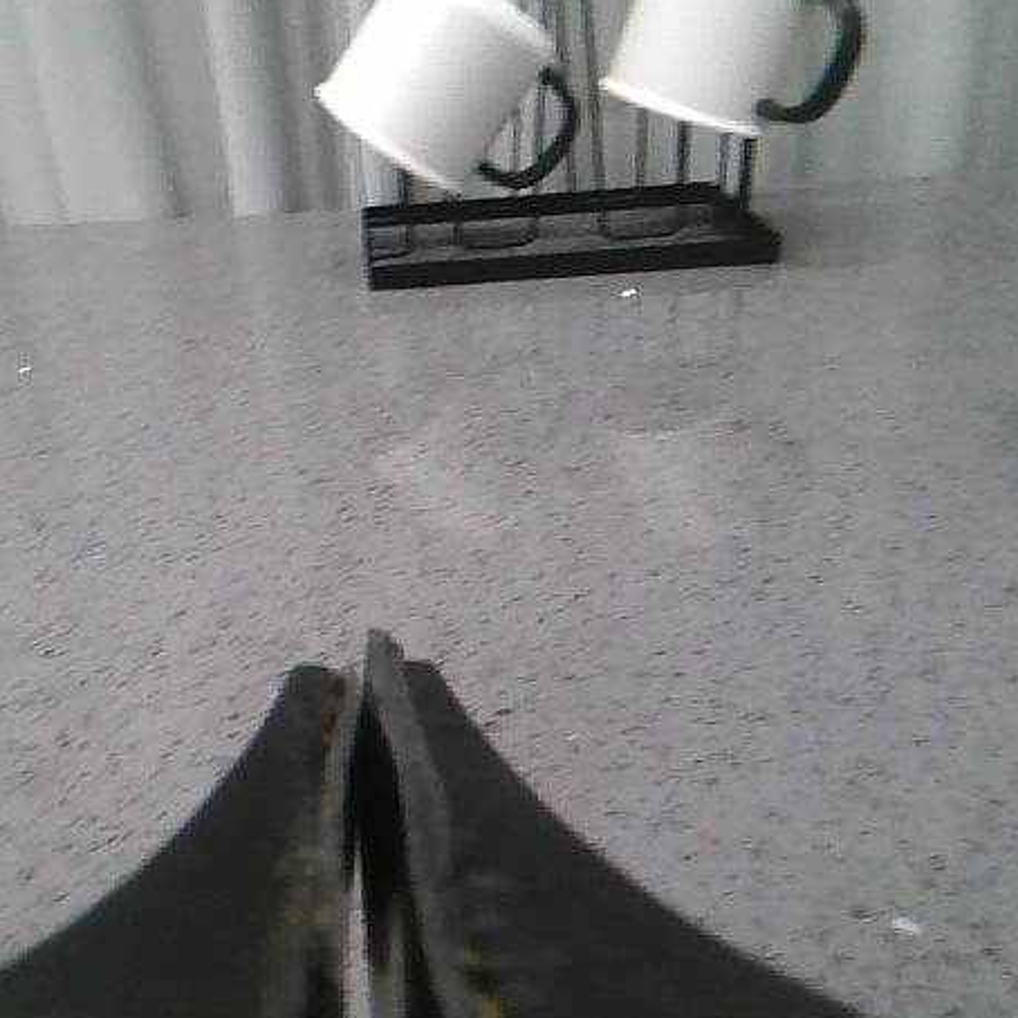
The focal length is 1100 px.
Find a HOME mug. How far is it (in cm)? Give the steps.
Pixel: (702, 59)
Edge pixels: (613, 65), (853, 65)
Size in pixels = 853 - 613 = 240 px
Physical size: about 10.9 cm
Distance from the camera = focal length * physical size / size in pixels = 1100 * 10.9 / 240 = 50.0 cm
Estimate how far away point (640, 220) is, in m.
0.649
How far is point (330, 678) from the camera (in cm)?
11.3
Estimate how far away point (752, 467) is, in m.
0.402
